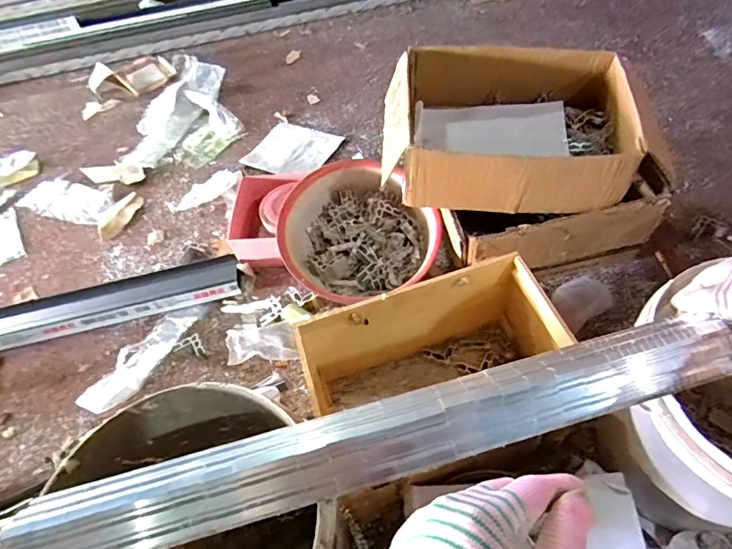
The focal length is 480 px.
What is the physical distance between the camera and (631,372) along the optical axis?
17.10 inches

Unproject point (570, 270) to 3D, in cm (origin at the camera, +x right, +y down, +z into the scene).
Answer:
(42.5, -0.8, 95.3)

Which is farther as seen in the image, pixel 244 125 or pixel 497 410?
pixel 244 125

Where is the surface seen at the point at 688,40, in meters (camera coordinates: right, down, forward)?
(1.062, -0.770, 1.498)

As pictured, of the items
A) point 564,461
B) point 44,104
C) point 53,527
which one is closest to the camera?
point 53,527

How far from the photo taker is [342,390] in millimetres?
870

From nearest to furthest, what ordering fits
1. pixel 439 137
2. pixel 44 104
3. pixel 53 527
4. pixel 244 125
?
pixel 53 527
pixel 439 137
pixel 244 125
pixel 44 104

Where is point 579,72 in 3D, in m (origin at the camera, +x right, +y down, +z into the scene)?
(0.402, -0.377, 0.870)

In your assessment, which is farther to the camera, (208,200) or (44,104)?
(44,104)

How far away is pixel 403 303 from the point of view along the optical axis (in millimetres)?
737

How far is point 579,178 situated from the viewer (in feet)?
2.422

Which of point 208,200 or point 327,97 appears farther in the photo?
point 327,97

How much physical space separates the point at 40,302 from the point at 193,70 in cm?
87.7

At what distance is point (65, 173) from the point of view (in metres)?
1.396

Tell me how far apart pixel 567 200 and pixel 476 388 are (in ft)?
1.550

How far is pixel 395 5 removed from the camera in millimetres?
1793

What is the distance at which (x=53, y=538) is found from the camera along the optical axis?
1.384ft

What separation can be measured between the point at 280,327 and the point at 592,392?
0.637 meters

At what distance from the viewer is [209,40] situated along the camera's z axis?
1763mm

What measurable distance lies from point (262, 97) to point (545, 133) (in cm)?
94.9

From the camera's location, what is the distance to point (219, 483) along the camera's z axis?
419mm

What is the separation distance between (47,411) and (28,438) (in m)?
0.052

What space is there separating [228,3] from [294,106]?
73.2cm
